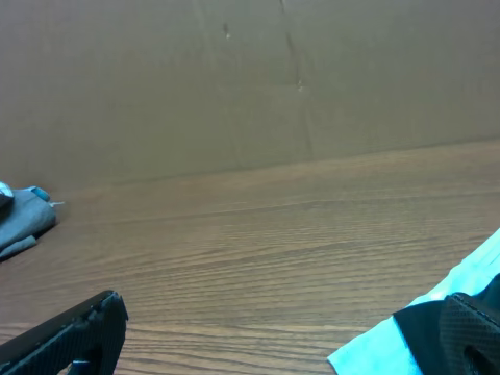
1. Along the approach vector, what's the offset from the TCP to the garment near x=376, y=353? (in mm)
118
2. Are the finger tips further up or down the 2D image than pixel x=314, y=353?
up
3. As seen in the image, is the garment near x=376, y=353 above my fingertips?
no
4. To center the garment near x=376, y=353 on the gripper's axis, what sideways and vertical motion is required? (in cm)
7.4 to the right and 16.2 down
